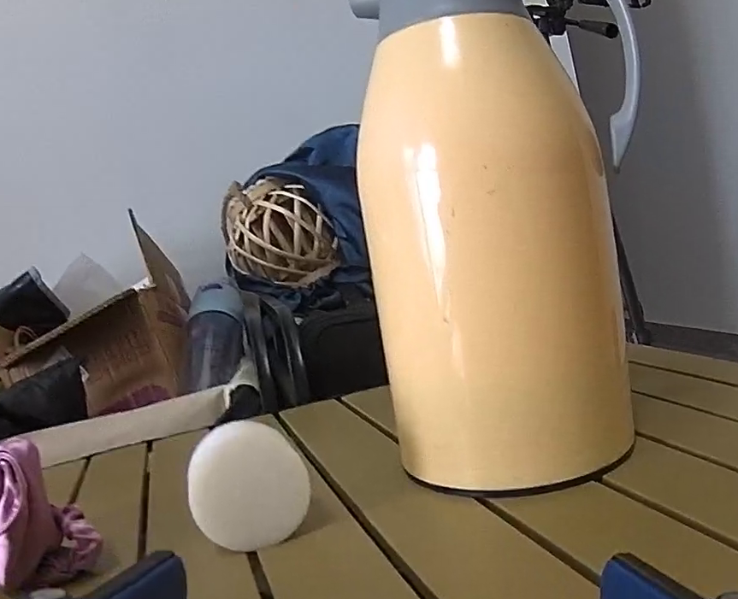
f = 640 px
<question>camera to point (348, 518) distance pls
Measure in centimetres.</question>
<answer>32</answer>
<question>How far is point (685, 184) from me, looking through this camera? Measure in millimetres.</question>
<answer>2305</answer>
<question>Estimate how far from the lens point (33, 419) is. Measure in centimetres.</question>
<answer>57</answer>
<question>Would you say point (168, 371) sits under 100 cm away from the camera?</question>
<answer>Yes</answer>
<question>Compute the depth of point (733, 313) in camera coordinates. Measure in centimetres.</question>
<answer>219</answer>
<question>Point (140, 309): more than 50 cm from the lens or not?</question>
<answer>Yes</answer>
